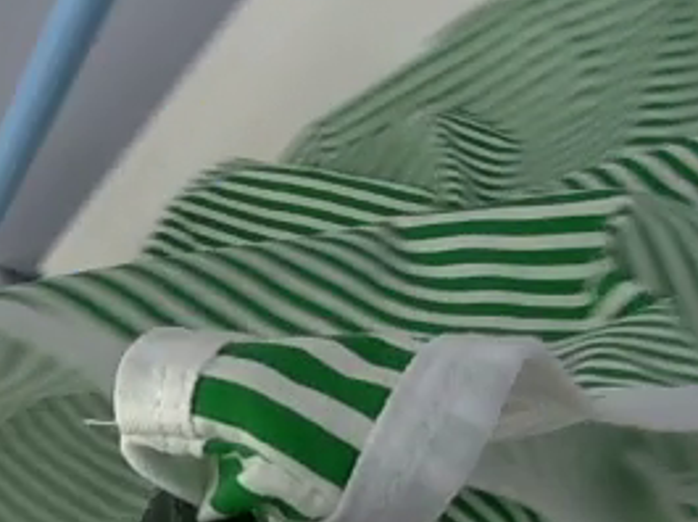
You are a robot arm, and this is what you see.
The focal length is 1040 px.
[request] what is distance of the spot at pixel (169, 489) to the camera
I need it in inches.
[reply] 5.2 inches
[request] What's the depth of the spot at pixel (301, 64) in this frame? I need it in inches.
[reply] 25.1 inches
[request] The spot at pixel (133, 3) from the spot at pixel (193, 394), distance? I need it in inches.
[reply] 24.5 inches
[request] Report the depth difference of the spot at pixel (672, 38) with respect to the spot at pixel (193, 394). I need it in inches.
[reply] 13.4 inches
